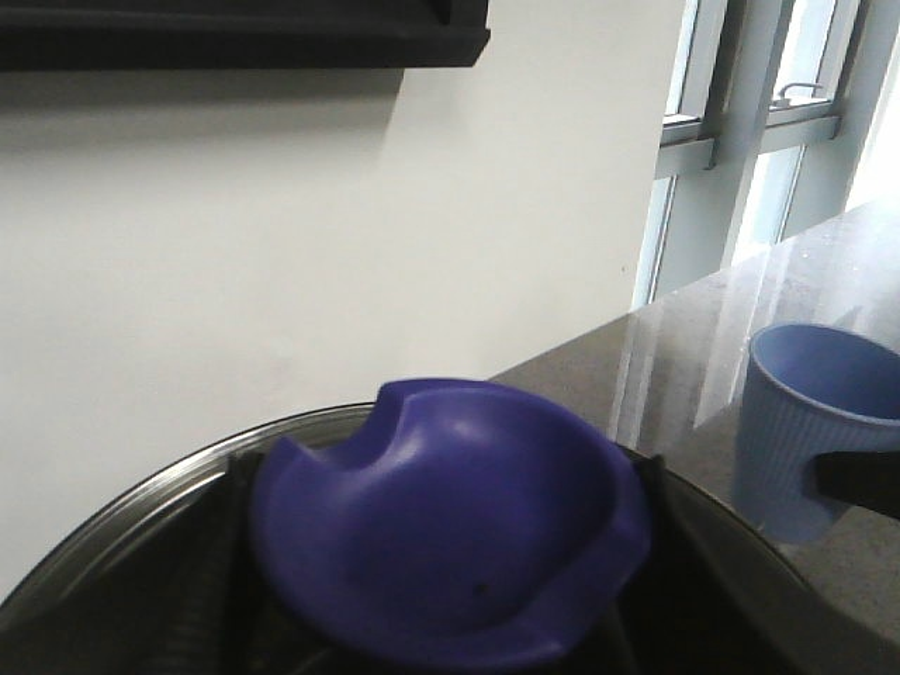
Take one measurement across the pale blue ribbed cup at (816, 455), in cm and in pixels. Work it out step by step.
True size ≈ 12.7 cm
Opposite edges: (807, 540), (831, 328)
Size in the image = sqrt((831 - 807)^2 + (540 - 328)^2) = 213 px
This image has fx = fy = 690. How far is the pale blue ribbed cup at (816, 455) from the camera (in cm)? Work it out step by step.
Distance = focal length * true size / size in the image = 690 * 12.7 / 213 = 41.1 cm
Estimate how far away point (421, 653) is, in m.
0.079
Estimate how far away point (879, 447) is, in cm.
34.0
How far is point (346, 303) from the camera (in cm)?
50.1
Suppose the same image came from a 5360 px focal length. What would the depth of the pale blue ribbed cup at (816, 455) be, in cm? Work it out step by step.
Distance = focal length * true size / size in the image = 5360 * 12.7 / 213 = 319.6 cm
